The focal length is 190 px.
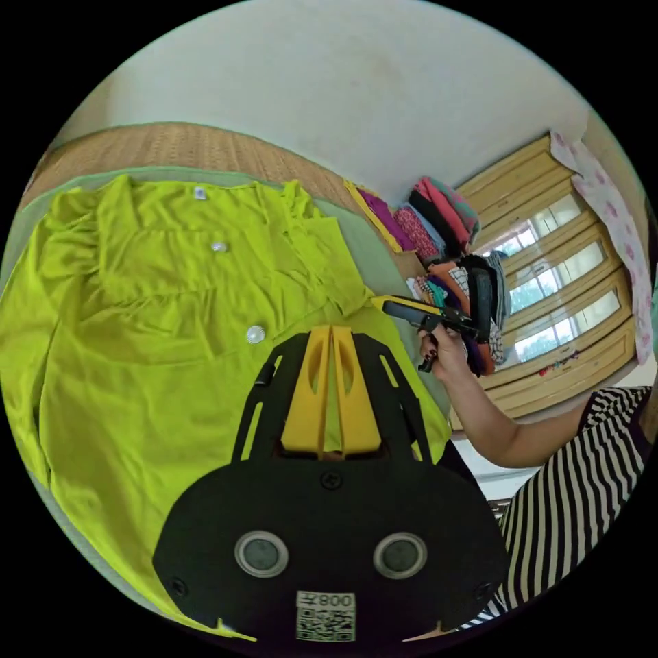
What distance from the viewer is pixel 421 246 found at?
99.4 cm

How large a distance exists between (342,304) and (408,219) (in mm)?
989

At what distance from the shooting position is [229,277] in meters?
0.26

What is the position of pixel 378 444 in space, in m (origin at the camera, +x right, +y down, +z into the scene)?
(0.017, 0.039, 0.062)

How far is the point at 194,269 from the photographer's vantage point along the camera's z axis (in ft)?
0.72

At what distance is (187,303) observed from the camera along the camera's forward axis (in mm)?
209

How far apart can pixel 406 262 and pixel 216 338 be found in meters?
0.87

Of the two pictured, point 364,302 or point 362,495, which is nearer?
point 362,495

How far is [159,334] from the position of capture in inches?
7.20

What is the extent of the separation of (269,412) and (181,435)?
0.20 m

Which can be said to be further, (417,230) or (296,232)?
(417,230)

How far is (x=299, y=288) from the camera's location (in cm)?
32.9

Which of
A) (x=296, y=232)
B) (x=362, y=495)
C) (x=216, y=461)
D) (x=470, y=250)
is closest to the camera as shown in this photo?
(x=362, y=495)

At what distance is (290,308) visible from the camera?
30.7 centimetres

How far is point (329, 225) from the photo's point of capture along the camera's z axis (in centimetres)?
46.2

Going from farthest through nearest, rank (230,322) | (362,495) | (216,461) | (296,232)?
(296,232) > (230,322) > (216,461) > (362,495)

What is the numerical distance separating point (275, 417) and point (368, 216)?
3.016 feet

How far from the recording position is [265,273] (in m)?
0.29

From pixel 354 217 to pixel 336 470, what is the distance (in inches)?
29.99

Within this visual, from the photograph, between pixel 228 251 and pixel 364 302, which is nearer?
pixel 228 251

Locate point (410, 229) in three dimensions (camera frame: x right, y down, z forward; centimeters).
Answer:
(47.1, -63.6, 100.2)

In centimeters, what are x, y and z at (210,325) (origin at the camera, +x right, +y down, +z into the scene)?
(-16.2, -1.4, 22.8)

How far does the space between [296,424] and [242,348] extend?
215 mm
